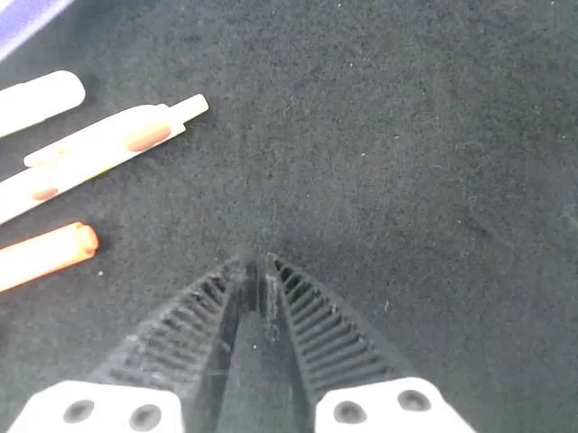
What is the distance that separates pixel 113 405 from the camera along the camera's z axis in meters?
0.075

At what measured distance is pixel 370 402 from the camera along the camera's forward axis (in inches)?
3.00

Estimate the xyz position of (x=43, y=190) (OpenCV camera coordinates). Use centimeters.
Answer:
(-8.6, -0.8, 14.7)

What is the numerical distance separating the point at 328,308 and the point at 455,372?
0.081 m

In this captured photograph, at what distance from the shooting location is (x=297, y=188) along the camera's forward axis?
0.161 m

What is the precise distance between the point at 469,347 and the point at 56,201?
167mm

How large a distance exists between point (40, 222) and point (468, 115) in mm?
172

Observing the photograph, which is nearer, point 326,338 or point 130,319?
point 326,338

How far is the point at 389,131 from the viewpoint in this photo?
165 millimetres

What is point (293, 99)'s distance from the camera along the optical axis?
164mm

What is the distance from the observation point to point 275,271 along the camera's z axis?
125 mm

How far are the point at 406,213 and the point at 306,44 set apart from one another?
0.260 ft

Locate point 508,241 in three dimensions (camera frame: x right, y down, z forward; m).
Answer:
(0.089, 0.011, 0.163)

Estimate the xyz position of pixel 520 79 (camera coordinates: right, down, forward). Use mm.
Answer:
(98, -55, 170)

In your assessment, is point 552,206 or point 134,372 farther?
point 552,206

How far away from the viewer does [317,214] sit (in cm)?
16.0

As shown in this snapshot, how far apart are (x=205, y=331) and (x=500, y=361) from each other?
0.400 feet

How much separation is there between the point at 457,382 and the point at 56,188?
16.6 centimetres

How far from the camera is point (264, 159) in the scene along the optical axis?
161 mm

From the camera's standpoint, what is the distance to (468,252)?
0.162m

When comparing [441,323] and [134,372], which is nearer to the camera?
[134,372]
